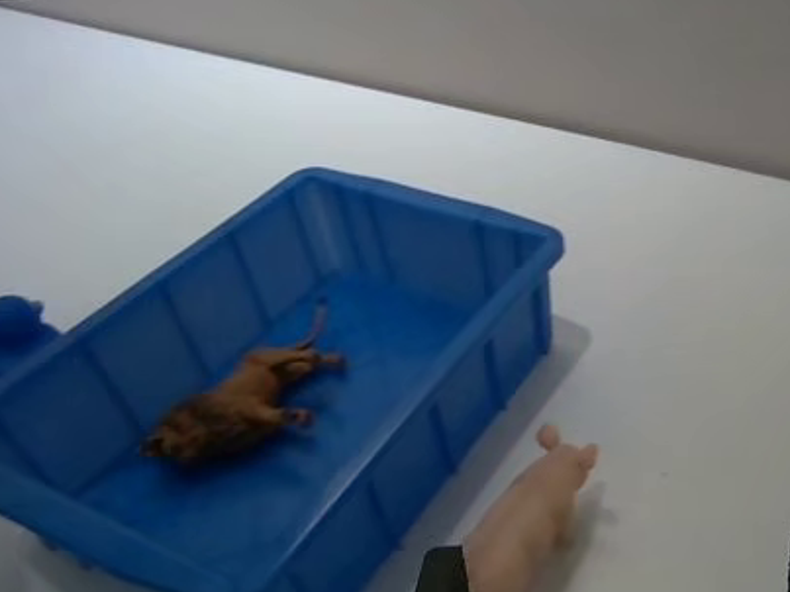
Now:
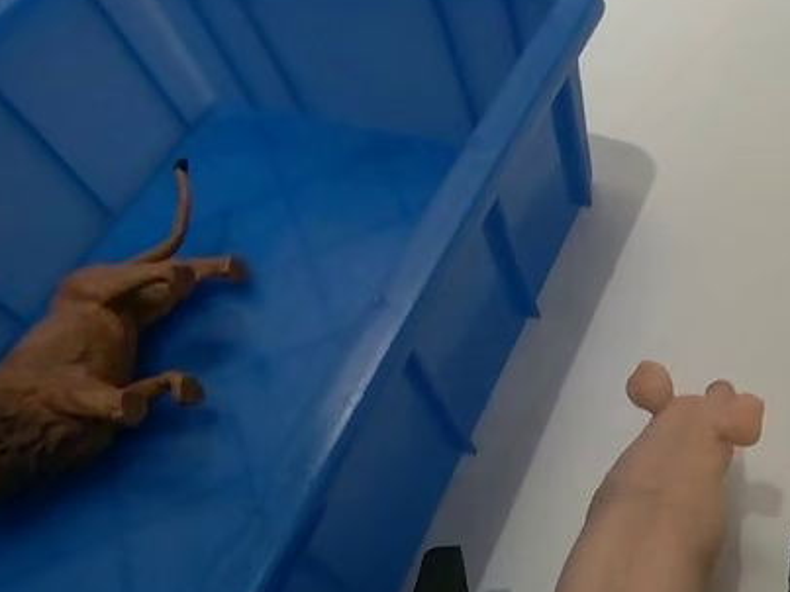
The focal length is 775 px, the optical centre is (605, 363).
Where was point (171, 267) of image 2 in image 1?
[311, 353]
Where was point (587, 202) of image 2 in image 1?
[545, 352]
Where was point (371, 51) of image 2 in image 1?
[439, 255]
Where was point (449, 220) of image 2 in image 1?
[465, 343]
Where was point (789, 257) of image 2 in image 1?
[654, 398]
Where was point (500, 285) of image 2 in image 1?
[486, 386]
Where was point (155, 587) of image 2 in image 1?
[268, 520]
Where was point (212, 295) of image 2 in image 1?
[323, 374]
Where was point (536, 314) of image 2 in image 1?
[505, 409]
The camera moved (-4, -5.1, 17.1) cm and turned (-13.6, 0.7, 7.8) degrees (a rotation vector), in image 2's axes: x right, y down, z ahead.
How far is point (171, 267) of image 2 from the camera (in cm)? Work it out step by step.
Same point in image 1: (311, 353)
Lens distortion: small
Corrected for the turn = (311, 353) rotated by (13.6, -0.7, -7.8) degrees = (281, 208)
Shift in x = 281 - 171 = 110 px
Pixels from centre = 281 - 605 = -324 px
Depth = (focal length × move right - pixels from centre × move ahead) / shift = (775 × (-4) - (-324) × 17.1) / 110 = (-3100 - (-5540.4)) / 110 = 2440.4 / 110 = 22.2 cm
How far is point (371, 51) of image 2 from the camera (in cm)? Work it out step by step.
Same point in image 1: (439, 255)
Lens distortion: small
Corrected for the turn = (439, 255) rotated by (13.6, -0.7, -7.8) degrees = (392, 84)
Shift in y = 84 - 51 = 33 px
Pixels from centre = 84 - 363 = -279 px
Depth = (focal length × move down - pixels from centre × move ahead) / shift = (775 × (-5.1) - (-279) × 17.1) / 33 = (-3952.5 - (-4770.9)) / 33 = 818.4 / 33 = 24.8 cm
